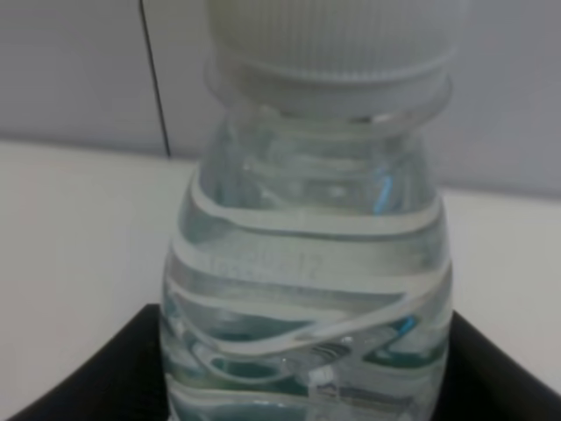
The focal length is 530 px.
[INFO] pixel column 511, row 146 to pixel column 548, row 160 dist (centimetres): 2.6
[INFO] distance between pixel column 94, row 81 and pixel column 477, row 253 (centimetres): 28.0
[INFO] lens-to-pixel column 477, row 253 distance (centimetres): 32.8
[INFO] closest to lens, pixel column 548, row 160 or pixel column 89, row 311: pixel column 89, row 311
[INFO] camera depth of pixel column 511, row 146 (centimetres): 34.9
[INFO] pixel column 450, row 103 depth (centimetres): 33.8
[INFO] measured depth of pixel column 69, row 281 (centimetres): 32.0
